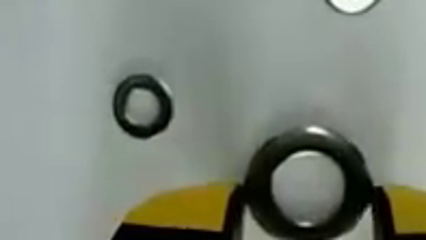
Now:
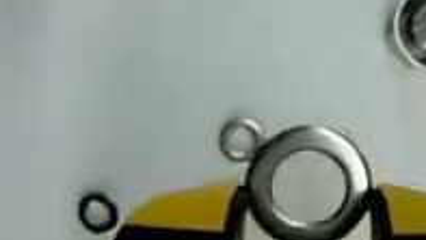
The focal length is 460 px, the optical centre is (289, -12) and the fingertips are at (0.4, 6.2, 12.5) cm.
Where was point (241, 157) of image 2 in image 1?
[348, 8]
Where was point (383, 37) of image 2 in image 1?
out of view
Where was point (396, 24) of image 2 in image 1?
out of view
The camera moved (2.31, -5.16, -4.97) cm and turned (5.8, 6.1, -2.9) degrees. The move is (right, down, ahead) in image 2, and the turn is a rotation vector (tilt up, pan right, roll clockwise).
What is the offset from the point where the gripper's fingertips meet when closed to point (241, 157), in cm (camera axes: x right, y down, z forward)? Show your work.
Same point in image 1: (348, 8)
Lens distortion: too large to triangulate
Depth ≈ 18.3 cm
Right of the camera ≈ -2.0 cm
Down from the camera ≈ 7.1 cm
From the fingertips = (right, down, depth) - fingertips = (-2.0, 7.1, 18.3) - (0.4, 6.2, 12.5) = (-2.4, 0.9, 5.8) cm
Between the fingers? no
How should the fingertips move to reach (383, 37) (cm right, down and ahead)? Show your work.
Same point in image 1: out of view, so can't triangulate
Depth ≈ 20.4 cm
Right of the camera = (x - centre x) * depth / focal length = (383 - 289) * 20.4 / 460 = 4.2 cm
Down from the camera = (y - centre y) * depth / focal length = (37 - (-12)) * 20.4 / 460 = 2.2 cm
From the fingertips = (right, down, depth) - fingertips = (4.2, 2.2, 20.4) - (0.4, 6.2, 12.5) = (3.8, -4.0, 7.9) cm
Between the fingers? no
